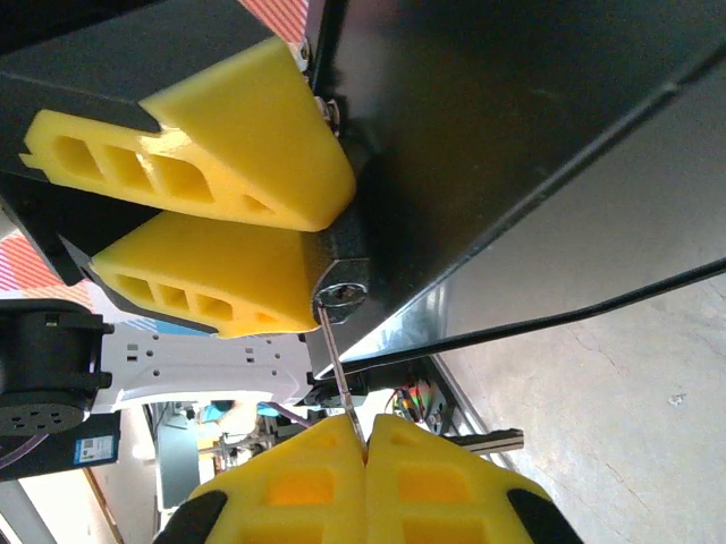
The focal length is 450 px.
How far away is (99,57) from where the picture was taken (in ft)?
0.270

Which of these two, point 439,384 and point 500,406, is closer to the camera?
point 500,406

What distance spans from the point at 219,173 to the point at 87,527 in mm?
4904

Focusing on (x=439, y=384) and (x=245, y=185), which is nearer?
(x=245, y=185)

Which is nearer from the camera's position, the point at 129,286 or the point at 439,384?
the point at 129,286

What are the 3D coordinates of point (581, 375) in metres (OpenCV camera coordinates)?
(0.143, 0.066, 0.284)

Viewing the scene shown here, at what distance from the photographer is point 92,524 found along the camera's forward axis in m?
3.868

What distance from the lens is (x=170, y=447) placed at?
1.004 meters

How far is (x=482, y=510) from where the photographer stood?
0.191 feet

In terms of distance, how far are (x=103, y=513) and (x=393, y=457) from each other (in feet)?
16.564

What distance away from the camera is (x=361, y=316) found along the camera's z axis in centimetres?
11.8

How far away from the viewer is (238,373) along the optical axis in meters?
0.427

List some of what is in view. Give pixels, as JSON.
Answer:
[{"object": "key", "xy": [338, 365]}]

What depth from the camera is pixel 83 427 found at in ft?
2.853

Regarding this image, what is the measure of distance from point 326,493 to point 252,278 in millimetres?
61

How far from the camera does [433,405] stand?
488 mm

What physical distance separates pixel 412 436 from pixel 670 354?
0.676 ft

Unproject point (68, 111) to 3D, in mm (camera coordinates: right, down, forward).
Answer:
(-53, -30, 81)
